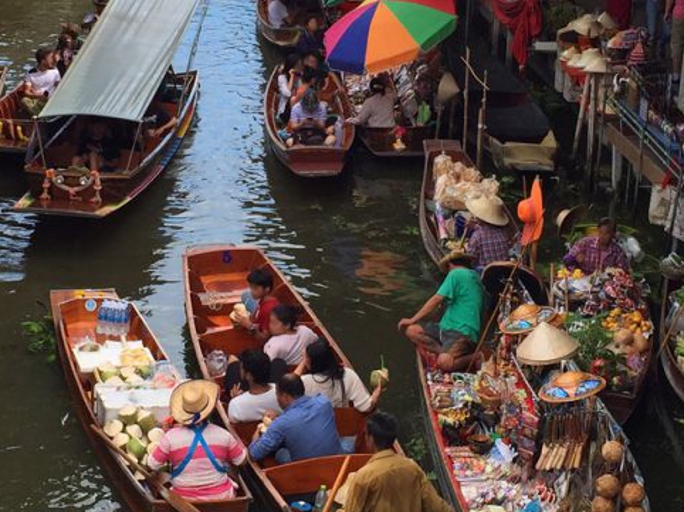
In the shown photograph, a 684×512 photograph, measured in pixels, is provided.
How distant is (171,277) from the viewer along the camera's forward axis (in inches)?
534

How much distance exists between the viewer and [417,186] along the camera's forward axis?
53.5 feet

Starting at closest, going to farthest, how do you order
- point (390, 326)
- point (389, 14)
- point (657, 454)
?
point (657, 454), point (390, 326), point (389, 14)

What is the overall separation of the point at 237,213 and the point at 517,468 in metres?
6.78

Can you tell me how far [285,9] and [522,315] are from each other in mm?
12781

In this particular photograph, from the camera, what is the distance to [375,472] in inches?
315

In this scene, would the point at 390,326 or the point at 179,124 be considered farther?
the point at 179,124

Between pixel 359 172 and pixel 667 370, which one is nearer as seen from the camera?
pixel 667 370

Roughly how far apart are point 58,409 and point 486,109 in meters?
7.51

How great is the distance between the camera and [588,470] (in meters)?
8.56

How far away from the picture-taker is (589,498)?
332 inches

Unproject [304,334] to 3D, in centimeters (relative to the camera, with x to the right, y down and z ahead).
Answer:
(-30, 61, 1031)

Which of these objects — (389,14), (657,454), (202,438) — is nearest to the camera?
(202,438)

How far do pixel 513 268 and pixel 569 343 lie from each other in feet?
6.99

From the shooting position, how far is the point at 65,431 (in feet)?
34.2

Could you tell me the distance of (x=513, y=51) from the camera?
1782 centimetres

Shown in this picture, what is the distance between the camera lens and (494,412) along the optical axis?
9.93 metres

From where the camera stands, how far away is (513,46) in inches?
699

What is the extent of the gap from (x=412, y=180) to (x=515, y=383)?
6.81m

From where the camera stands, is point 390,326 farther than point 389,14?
No

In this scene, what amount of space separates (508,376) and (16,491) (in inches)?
149

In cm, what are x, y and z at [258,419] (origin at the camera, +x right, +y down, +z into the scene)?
(-60, 117, 950)

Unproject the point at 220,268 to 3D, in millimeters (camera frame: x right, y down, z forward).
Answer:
(-1176, 123, 12717)
